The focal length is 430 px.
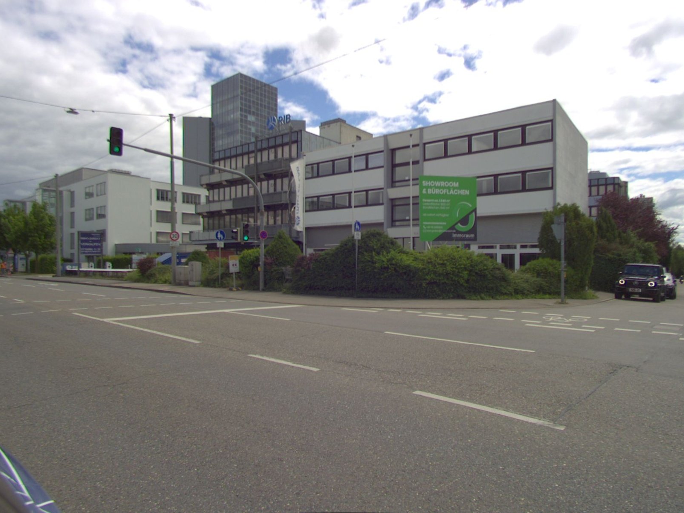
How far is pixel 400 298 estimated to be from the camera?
16.8 metres

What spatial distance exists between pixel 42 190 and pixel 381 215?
65.6m

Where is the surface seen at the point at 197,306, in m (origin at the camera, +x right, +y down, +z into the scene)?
(-5.43, 1.84, 16.17)

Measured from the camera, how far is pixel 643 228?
3484 cm

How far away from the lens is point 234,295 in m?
21.1

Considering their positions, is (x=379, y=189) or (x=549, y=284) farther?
(x=379, y=189)

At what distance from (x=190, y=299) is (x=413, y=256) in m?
10.6

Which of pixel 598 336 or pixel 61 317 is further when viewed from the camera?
pixel 61 317

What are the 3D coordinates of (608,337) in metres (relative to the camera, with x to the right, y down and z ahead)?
(5.53, 1.62, 8.75)

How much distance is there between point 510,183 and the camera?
3813 centimetres

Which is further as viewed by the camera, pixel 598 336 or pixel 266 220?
pixel 266 220

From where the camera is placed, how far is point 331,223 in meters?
44.8

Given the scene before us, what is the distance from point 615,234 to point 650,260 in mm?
5712

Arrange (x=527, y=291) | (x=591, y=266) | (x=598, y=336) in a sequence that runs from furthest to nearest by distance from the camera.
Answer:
(x=591, y=266), (x=527, y=291), (x=598, y=336)

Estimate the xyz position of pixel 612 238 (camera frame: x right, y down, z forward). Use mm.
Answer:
(19284, -1267, 30120)

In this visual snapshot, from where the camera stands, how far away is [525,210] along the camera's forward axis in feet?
107

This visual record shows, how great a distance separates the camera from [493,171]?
112ft

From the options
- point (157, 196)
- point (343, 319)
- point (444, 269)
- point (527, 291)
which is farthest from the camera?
point (157, 196)

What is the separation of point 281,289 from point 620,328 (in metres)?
14.0

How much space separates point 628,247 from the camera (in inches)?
1230

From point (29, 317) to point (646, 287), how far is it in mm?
25767

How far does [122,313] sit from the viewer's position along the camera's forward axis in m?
13.4

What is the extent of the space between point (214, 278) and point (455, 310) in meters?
14.8
